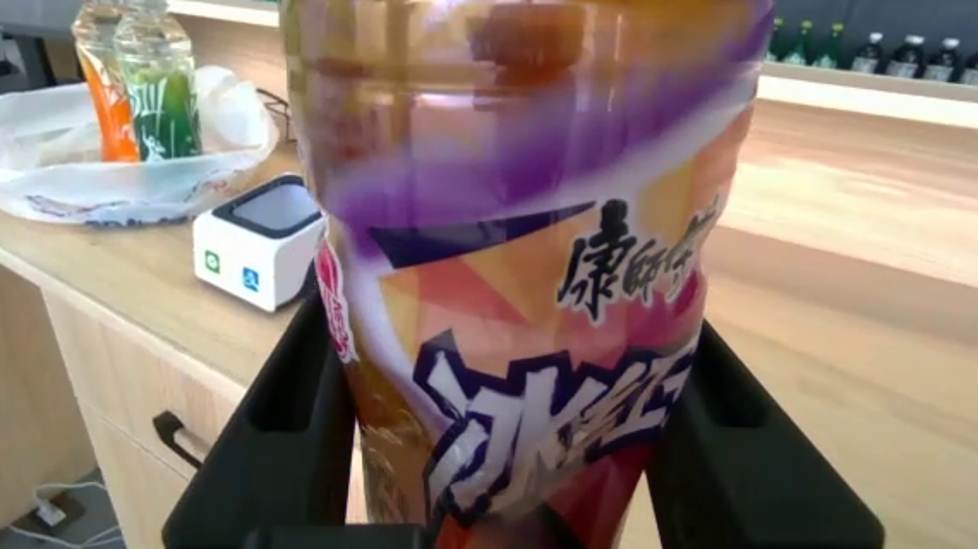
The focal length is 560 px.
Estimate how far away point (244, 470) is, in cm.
7.3
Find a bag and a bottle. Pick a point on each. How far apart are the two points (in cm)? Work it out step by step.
Bag: at (7, 146), depth: about 60.8 cm
Bottle: at (151, 40), depth: about 51.1 cm
Difference in the image plane: about 22.2 cm
Depth difference = 60.8 - 51.1 = 9.7 cm
Distance = sqrt(difference in the image plane^2 + depth difference^2) = sqrt(22.2^2 + 9.7^2) = 24.2 cm
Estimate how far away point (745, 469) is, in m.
0.073
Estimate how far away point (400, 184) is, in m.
0.064
